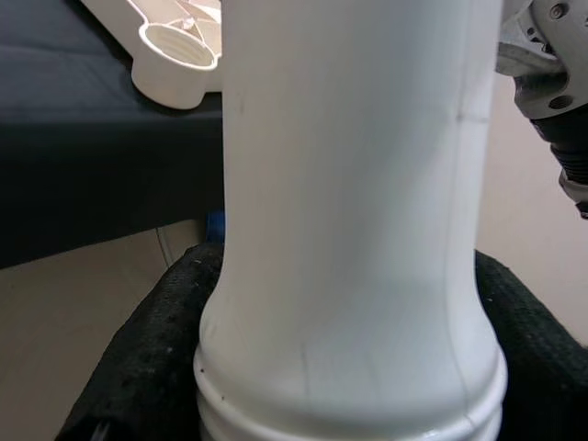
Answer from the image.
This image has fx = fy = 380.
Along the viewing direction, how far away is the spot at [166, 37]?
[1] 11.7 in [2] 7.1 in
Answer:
1
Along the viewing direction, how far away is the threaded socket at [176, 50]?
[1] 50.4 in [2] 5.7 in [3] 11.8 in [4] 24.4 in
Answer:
3
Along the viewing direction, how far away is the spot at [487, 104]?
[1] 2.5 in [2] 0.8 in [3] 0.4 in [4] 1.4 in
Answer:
1
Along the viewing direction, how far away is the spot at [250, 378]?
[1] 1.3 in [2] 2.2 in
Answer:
2
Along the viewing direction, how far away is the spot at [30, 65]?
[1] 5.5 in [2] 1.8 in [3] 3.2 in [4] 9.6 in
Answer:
4
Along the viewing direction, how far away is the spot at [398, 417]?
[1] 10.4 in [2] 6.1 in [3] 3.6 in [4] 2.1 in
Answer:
4
